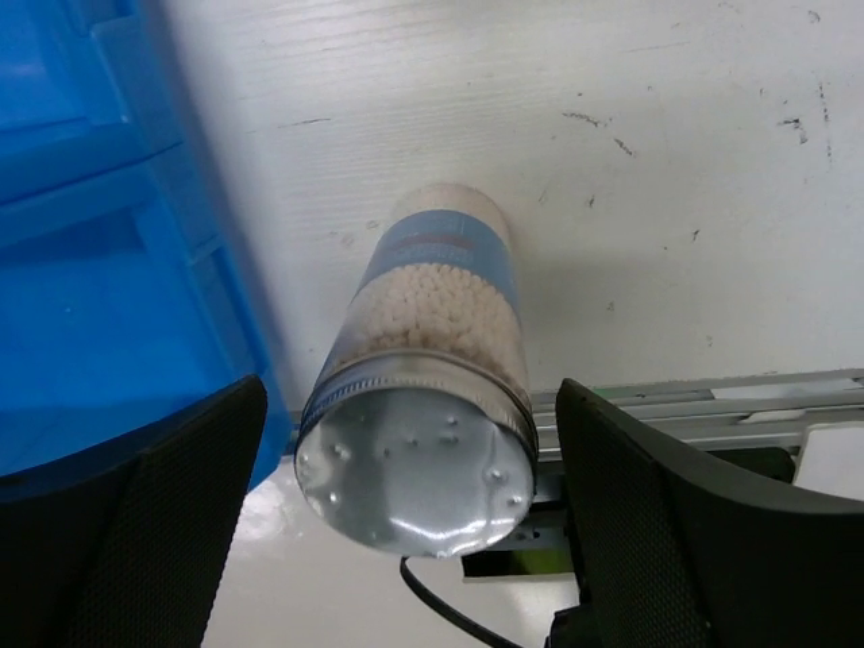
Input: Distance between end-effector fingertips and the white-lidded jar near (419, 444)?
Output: 1.4 inches
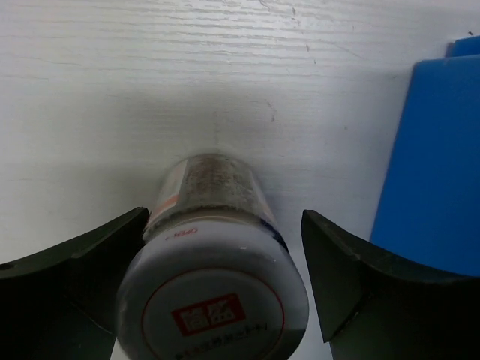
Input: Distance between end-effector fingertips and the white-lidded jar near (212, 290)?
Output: 2.6 inches
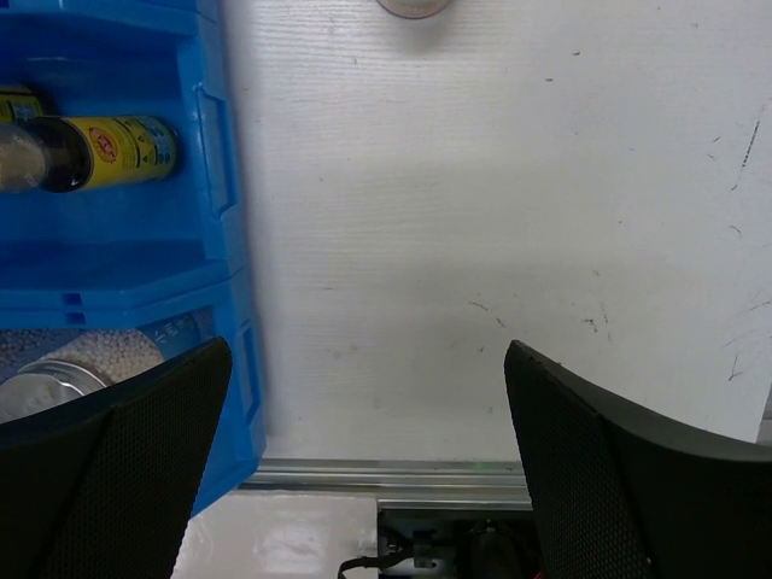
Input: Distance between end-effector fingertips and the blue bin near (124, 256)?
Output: 9.5 inches
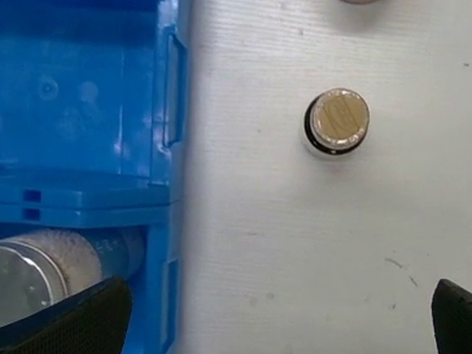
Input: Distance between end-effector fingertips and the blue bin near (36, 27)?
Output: 13.8 inches
